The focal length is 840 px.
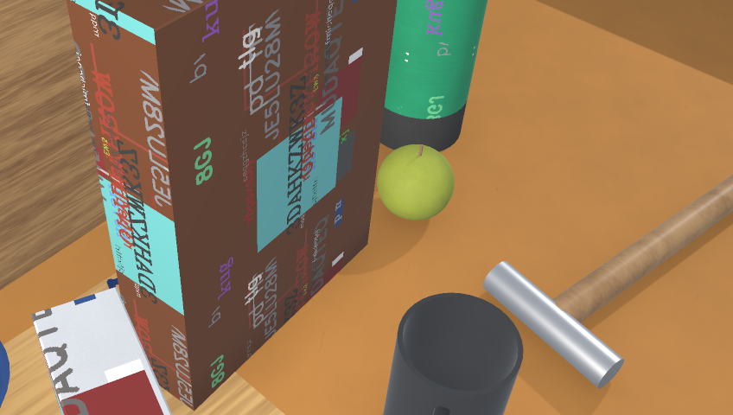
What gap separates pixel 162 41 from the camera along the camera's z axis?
35.3cm

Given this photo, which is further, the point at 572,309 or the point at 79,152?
the point at 79,152

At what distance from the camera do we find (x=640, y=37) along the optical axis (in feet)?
3.026

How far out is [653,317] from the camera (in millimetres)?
632

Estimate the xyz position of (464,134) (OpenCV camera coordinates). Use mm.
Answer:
(90, -67, 773)

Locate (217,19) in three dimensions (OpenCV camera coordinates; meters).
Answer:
(-0.067, -0.084, 0.376)

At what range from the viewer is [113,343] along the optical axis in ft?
1.141

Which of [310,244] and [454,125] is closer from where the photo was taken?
[310,244]

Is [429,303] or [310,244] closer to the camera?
[429,303]

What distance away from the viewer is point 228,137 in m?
0.427

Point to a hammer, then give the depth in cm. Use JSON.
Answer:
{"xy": [602, 286], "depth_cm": 61.8}

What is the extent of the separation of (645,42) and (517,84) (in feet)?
0.592

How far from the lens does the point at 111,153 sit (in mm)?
422

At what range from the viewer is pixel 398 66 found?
2.267ft

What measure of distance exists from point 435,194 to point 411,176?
24mm

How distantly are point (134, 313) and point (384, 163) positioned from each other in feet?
0.790

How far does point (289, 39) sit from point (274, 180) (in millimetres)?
91

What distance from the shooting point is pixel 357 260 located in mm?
649
